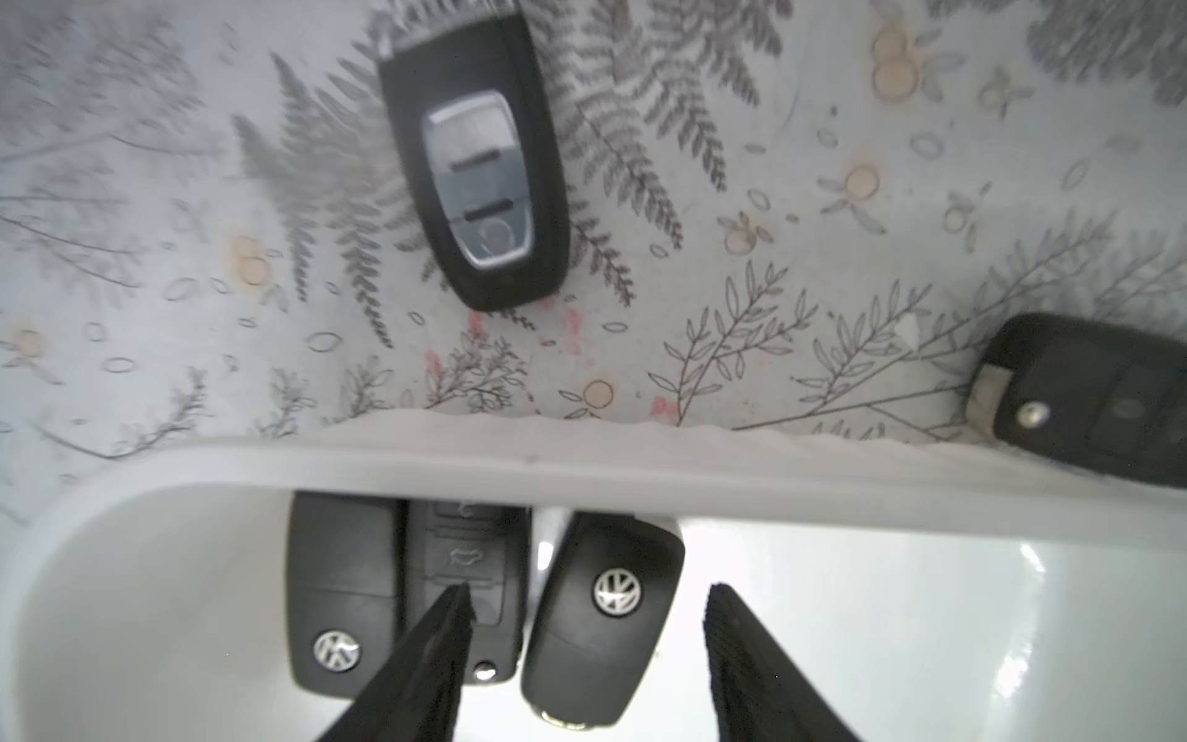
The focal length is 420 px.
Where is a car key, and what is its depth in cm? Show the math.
Location: (604, 616)
Edge pixels: (540, 604), (659, 640)
Span in pixels = sqrt((659 - 540)^2 + (640 - 604)^2) = 124 px
Physical span ≈ 3.3 cm
Distance from the camera = focal length * physical span / span in pixels = 420 * 3.3 / 124 = 11.2 cm
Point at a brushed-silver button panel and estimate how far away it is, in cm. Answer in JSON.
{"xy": [475, 161], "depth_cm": 10.0}
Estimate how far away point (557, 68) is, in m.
0.109
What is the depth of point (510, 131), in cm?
9.9
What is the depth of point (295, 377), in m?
0.127
